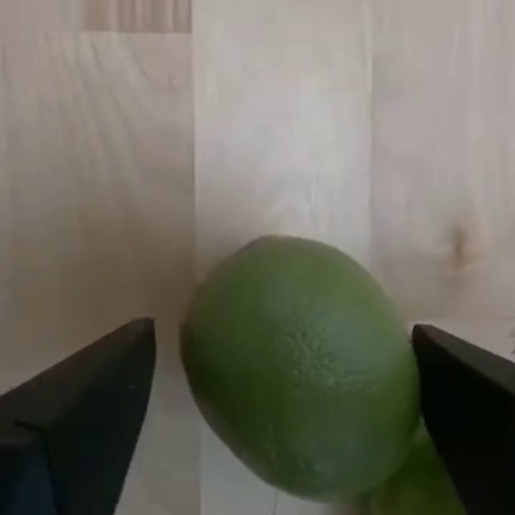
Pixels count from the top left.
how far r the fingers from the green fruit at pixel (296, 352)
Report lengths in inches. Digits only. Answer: 1.0
